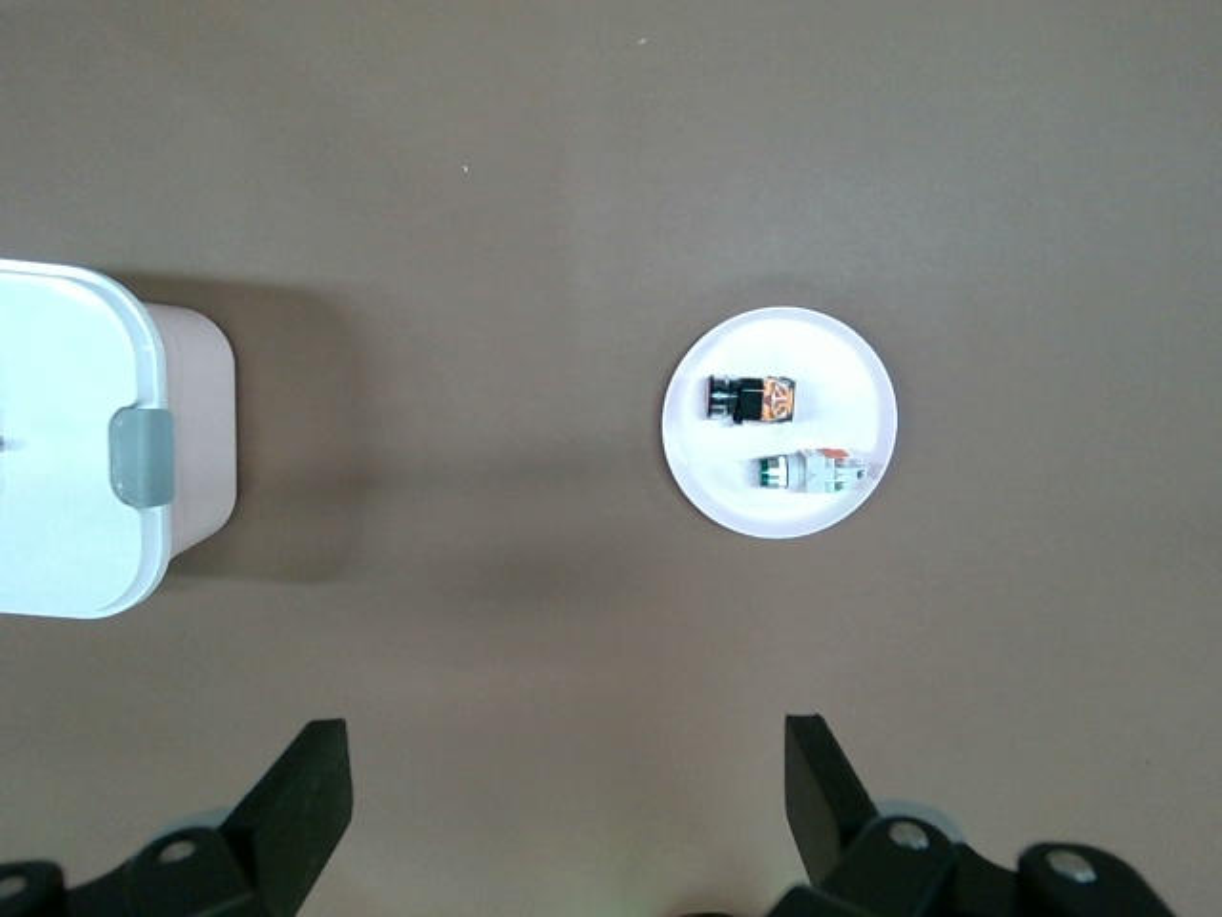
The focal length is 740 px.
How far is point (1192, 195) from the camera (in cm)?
55.4
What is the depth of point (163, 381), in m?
0.48
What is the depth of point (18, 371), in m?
0.47
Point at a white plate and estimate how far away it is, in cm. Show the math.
Position in the image: (846, 396)
Edge pixels: (663, 423), (896, 423)
Span in the image = 896 − 663 = 233 px
Physical span ≈ 18.5 cm
Distance from the camera = focal length × physical span / span in the image = 740 × 18.5 / 233 = 58.8 cm
